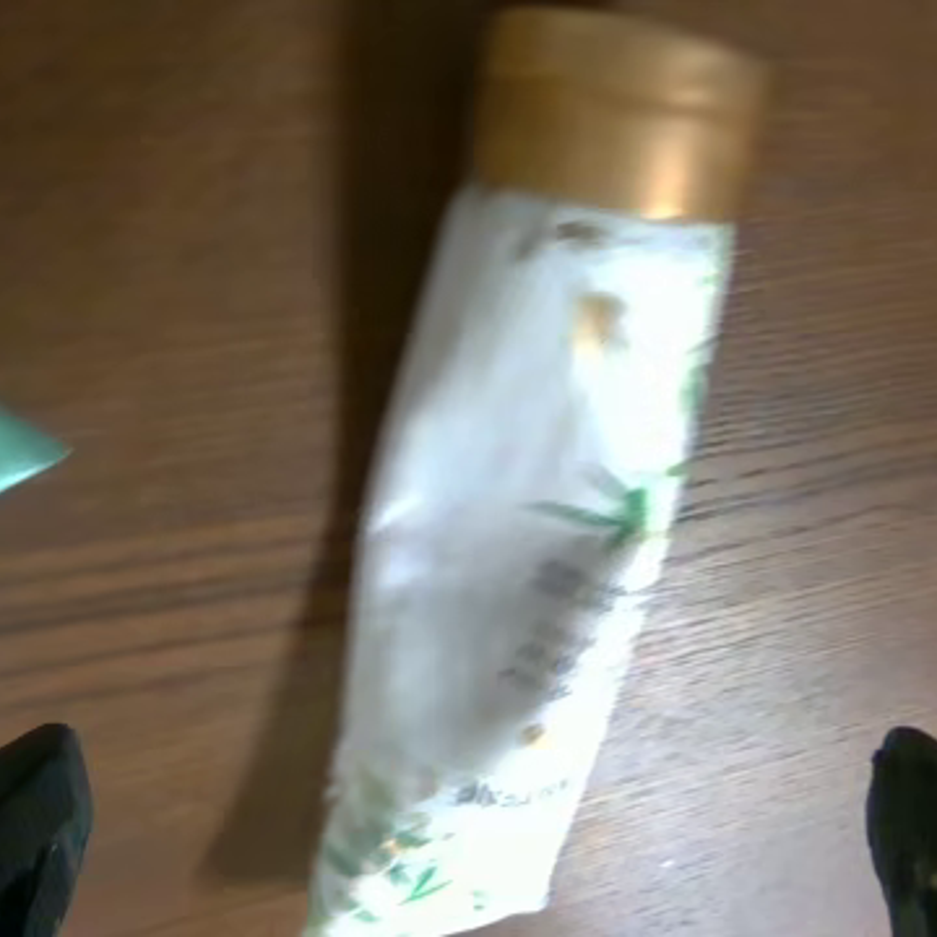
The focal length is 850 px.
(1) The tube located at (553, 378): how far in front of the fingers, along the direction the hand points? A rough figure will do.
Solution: Roughly 7 cm
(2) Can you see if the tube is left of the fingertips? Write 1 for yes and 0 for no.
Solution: 0
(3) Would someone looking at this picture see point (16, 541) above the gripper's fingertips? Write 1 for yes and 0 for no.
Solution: 1
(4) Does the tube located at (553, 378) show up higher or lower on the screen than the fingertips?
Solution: Higher
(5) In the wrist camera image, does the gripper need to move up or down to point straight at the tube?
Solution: Up
